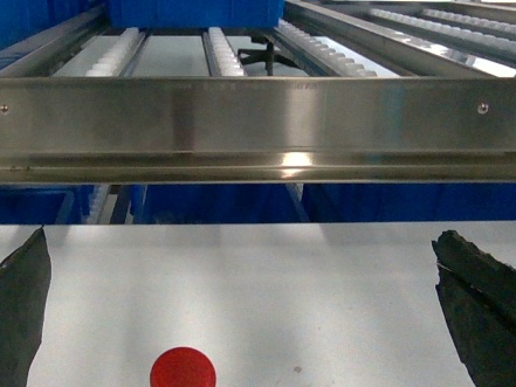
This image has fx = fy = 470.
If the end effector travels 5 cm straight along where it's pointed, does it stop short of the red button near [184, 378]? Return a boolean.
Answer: true
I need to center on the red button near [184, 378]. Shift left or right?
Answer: Pretty sure it's left.
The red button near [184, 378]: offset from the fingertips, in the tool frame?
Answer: It's 1.6 cm to the left, 17.8 cm down and 9.1 cm forward in the gripper's frame.
